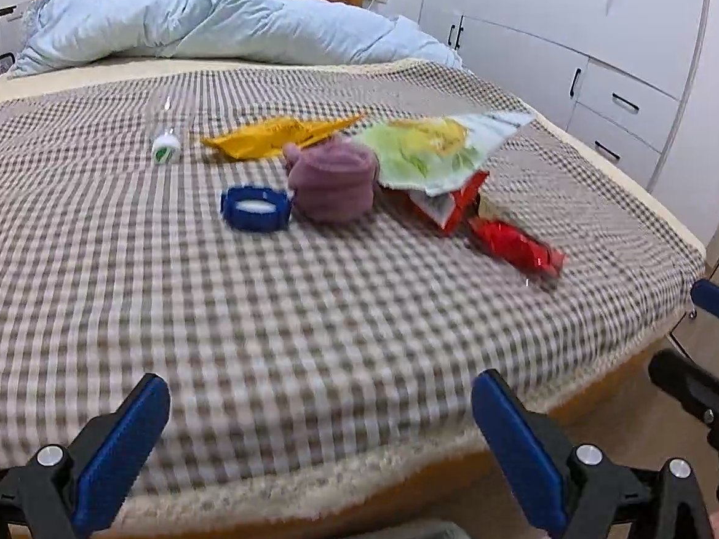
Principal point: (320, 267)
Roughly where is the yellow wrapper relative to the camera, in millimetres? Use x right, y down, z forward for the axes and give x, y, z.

(-48, -142, 390)

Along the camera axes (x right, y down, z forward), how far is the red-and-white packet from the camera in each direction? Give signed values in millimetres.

(109, -58, 308)

